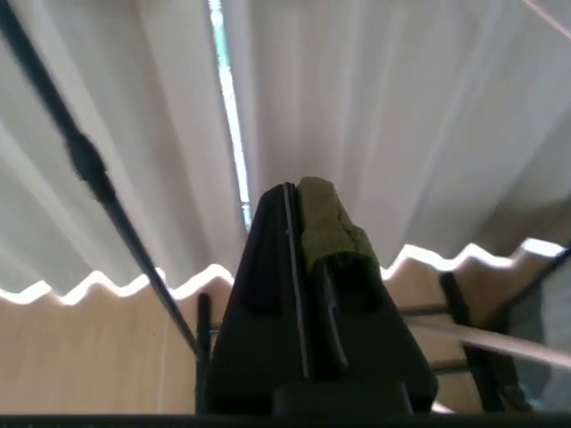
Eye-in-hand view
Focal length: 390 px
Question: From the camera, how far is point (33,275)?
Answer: ~1.067 meters

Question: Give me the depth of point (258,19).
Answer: ~0.549 meters

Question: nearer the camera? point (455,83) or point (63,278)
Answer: Point (455,83)

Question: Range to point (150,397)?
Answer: ~0.996 meters

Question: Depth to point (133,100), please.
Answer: ~0.642 meters

